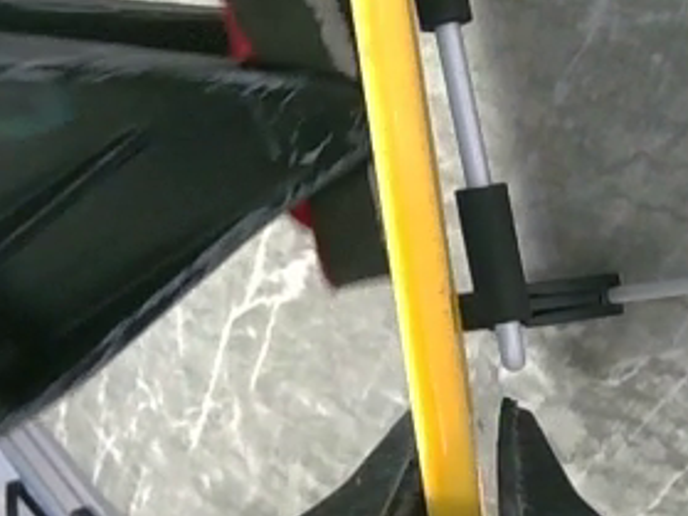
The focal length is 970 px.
Operator: Which of point x=583, y=339 and point x=144, y=40 is the camera farther from?
Robot: Point x=583, y=339
Operator: From this vantage point, how far off is point x=274, y=497, in cm?
Robot: Around 49.1 centimetres
Operator: Work out how far point x=279, y=196 is from the camera's viewpoint. [cm]
Robot: Around 15.6 centimetres
